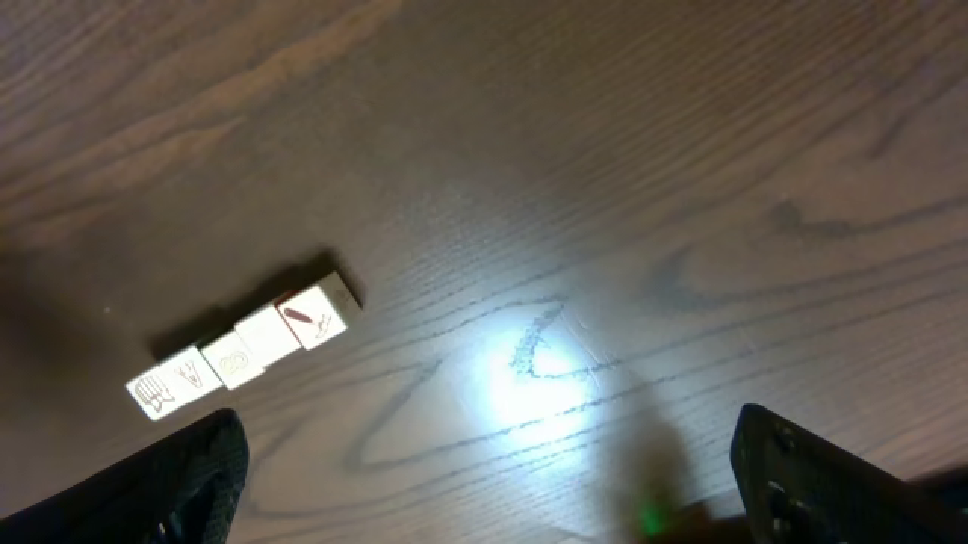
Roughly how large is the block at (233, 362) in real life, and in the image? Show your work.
Actual span ≈ 3.0 cm
Endpoints: (218, 339), (246, 382)
Span in pixels = sqrt((246 - 218)^2 + (382 - 339)^2) = 51 px
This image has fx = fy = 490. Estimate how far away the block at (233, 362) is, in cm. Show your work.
Distance from the camera = focal length * actual span / span in pixels = 490 * 3.0 / 51 = 28.8 cm
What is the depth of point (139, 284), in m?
0.314
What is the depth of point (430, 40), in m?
0.256
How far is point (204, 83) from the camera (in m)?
0.275
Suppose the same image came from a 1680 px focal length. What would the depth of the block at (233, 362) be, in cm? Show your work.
Distance from the camera = focal length * actual span / span in pixels = 1680 * 3.0 / 51 = 98.8 cm
